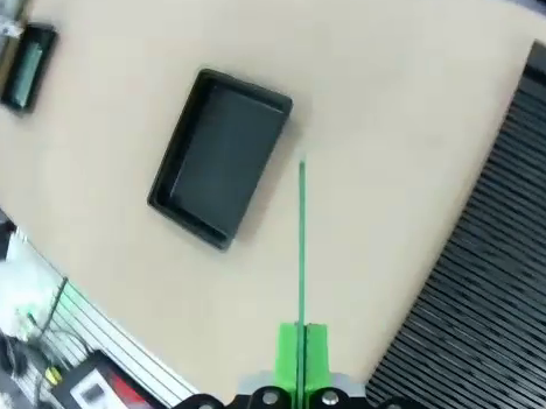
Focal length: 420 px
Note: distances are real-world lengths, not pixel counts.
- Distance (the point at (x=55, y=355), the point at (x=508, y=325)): 930 millimetres
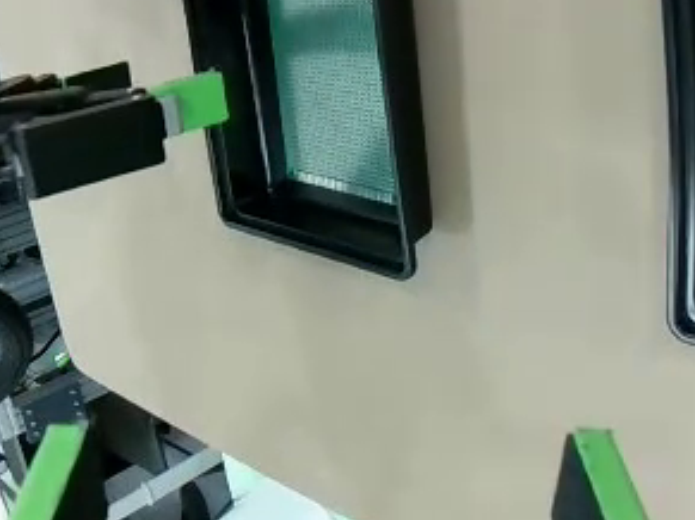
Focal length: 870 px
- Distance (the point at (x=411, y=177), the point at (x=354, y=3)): 82 millimetres
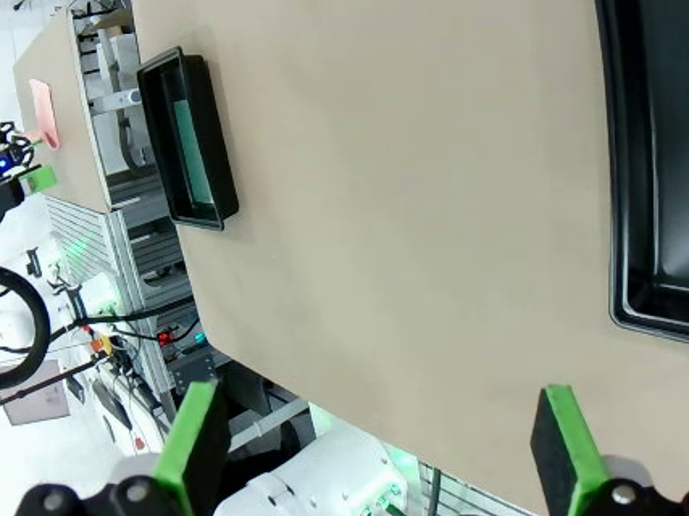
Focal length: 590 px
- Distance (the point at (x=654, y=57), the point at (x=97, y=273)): 1897 millimetres
